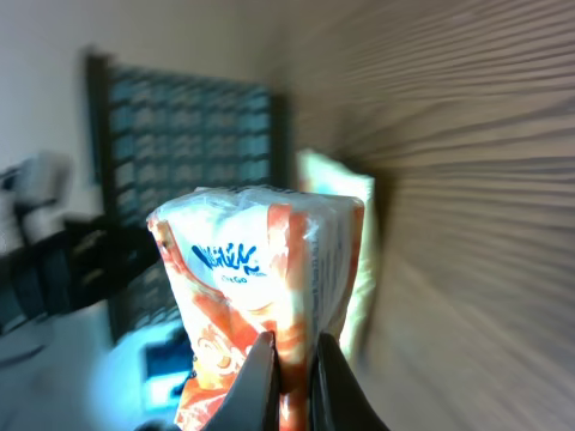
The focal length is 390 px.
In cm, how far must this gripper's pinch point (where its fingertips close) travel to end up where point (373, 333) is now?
27.8

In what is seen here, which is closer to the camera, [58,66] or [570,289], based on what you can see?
[570,289]

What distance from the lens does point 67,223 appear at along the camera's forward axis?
27.2 cm

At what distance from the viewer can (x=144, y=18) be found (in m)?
0.85

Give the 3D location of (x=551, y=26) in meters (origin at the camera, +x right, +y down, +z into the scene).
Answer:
(0.119, -0.085, 0.170)

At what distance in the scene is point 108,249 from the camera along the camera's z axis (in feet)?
0.93

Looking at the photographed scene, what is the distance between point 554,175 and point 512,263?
0.164ft

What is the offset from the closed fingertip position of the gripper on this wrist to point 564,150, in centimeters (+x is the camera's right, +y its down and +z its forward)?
(12.0, -6.3, 7.1)

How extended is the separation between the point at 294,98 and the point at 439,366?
1.390ft

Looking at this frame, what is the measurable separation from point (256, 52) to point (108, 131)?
1.444 feet

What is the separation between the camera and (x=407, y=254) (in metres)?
0.29

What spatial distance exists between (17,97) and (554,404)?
980mm

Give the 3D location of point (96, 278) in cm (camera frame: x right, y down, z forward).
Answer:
(-13.5, 4.4, 27.7)

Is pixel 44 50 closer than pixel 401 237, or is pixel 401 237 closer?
pixel 401 237

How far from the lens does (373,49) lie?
33.2cm

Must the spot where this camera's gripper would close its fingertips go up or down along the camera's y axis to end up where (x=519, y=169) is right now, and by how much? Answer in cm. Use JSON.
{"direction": "up", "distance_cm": 5.7}

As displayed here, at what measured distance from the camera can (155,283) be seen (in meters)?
0.51

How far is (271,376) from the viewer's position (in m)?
0.07

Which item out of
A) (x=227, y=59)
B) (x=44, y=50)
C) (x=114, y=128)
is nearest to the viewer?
(x=114, y=128)

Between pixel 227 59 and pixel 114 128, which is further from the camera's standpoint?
pixel 227 59

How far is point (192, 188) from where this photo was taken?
0.54m

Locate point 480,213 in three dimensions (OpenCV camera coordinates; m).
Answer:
(0.109, -0.001, 0.217)

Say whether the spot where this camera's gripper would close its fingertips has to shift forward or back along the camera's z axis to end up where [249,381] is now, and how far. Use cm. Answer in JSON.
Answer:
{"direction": "back", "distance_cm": 2.5}

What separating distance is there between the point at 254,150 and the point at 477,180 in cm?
38.7

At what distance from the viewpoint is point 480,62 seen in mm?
213

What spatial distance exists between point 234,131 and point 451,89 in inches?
14.31

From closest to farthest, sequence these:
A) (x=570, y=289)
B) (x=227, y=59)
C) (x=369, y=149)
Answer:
(x=570, y=289), (x=369, y=149), (x=227, y=59)
